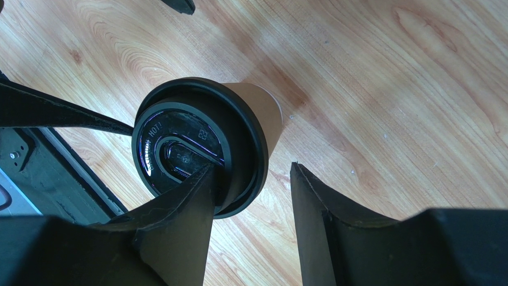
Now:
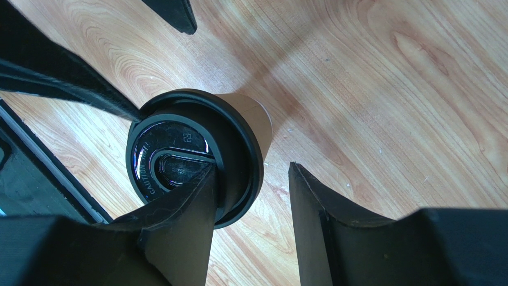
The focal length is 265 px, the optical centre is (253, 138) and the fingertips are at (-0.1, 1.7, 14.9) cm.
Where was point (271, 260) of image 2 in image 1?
[277, 249]
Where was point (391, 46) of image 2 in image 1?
[393, 24]
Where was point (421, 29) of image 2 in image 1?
[426, 3]
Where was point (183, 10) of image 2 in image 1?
out of view
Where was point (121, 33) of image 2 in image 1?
[125, 26]
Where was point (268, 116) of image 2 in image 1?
[277, 104]
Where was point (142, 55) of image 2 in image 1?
[146, 47]
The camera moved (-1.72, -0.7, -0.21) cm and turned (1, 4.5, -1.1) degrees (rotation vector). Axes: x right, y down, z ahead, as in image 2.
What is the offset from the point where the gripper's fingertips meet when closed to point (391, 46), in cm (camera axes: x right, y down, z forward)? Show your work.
In image 1: (393, 24)
Lens distortion: small
Corrected for the turn = (393, 24) rotated by (-1, -4.5, 1.1) degrees = (369, 36)
Parallax in x = 369 - 391 = -22 px
Pixels from centre = 369 - 253 = 116 px
Depth = (focal length · move right - pixels from centre · move ahead) / parallax = (265 · (-1.72) - 116 · (-0.21)) / (-22) = (-455.8 - (-24.36)) / (-22) = -431.44 / (-22) = 19.6 cm
Right of the camera = (x - centre x) · depth / focal length = (391 - 253) · 19.6 / 265 = 10.2 cm
Down from the camera = (y - centre y) · depth / focal length = (46 - 138) · 19.6 / 265 = -6.8 cm
Offset = (right, down, depth) - fingertips = (10.2, -6.8, 19.6) - (-0.1, 1.7, 14.9) = (10.3, -8.5, 4.7) cm
Would closing now pinch that exact spot? no
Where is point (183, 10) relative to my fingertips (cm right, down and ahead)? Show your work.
In image 1: out of view, so can't triangulate
Estimated depth ≈ 15.9 cm
Right of the camera = (x - centre x) · depth / focal length = (183 - 253) · 15.9 / 265 = -4.2 cm
Down from the camera = (y - centre y) · depth / focal length = (10 - 138) · 15.9 / 265 = -7.7 cm
Offset = (right, down, depth) - fingertips = (-4.2, -7.7, 15.9) - (-0.1, 1.7, 14.9) = (-4.1, -9.4, 1.0) cm
Would closing now pinch that exact spot? no
